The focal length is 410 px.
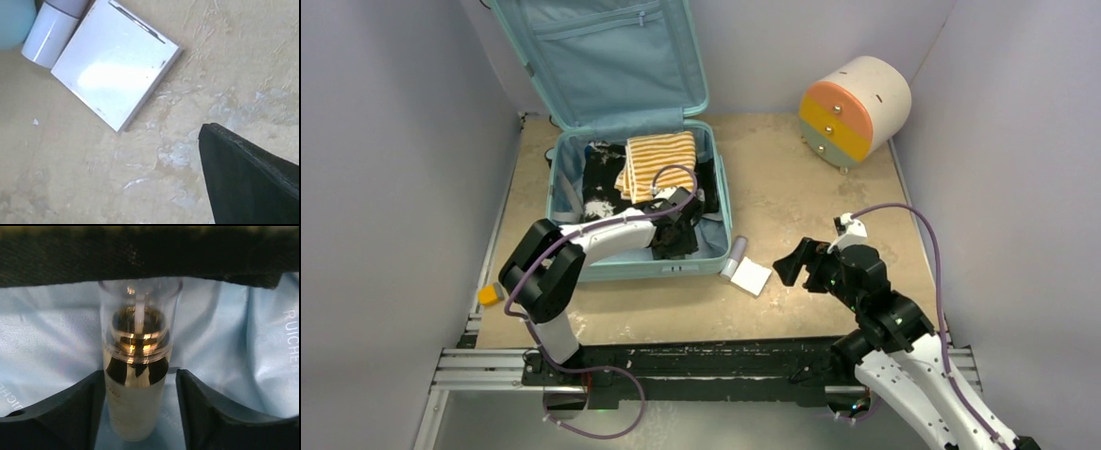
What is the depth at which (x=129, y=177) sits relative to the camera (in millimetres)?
313

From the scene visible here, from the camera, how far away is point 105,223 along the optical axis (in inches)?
12.59

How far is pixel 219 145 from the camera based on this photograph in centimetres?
13.5

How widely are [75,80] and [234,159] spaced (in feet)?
0.698

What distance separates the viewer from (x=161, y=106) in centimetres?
30.3

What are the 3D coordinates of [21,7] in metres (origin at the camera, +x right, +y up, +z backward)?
(-0.096, 0.079, -0.296)

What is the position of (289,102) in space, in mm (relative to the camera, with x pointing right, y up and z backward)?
(86, 6, -274)

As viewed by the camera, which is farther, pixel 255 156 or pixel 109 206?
pixel 109 206

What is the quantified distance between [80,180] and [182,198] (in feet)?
0.272

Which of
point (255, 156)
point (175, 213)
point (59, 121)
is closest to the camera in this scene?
point (255, 156)

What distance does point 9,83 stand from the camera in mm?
352

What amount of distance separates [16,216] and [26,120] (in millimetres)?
85

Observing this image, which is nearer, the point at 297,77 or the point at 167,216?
the point at 297,77

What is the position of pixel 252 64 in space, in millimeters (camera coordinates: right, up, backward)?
(67, 31, -281)

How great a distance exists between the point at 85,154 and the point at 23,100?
0.075 m

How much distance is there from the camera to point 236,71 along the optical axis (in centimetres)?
28.5

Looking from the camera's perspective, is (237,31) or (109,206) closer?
(237,31)

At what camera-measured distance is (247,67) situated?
0.926ft

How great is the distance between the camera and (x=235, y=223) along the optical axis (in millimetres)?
122

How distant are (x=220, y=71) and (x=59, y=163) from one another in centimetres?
14.8

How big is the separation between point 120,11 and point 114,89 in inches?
2.27

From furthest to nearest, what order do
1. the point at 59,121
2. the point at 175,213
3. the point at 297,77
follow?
the point at 59,121
the point at 175,213
the point at 297,77

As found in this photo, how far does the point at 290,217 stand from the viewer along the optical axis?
9.1cm
